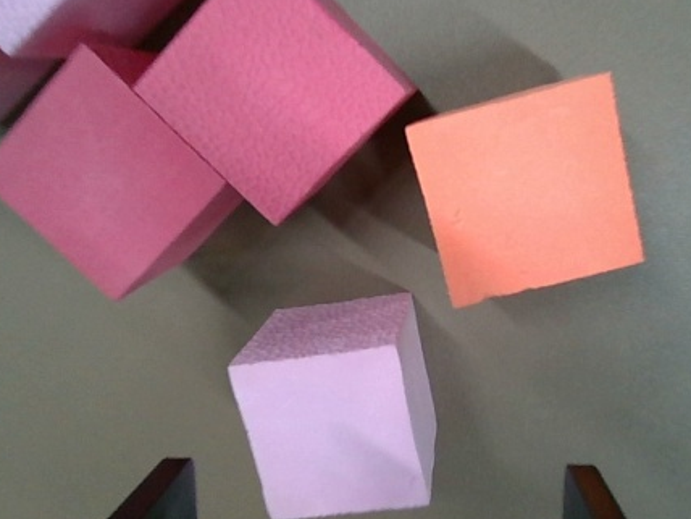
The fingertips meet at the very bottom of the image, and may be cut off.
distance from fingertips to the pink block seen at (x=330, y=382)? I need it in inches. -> The distance from the fingertips to the pink block seen at (x=330, y=382) is 2.2 in.
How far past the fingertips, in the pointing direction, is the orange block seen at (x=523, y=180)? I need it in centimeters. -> Along the gripper's pointing direction, the orange block seen at (x=523, y=180) lies ahead of the fingertips by 3.2 cm.
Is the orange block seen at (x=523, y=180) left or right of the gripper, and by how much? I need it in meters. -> Centering the tool tip on the orange block seen at (x=523, y=180) calls for a sideways translation of 0.042 m to the right.
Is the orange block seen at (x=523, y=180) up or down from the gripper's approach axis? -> In the tool frame, pointing straight at the orange block seen at (x=523, y=180) requires the gripper to move up.
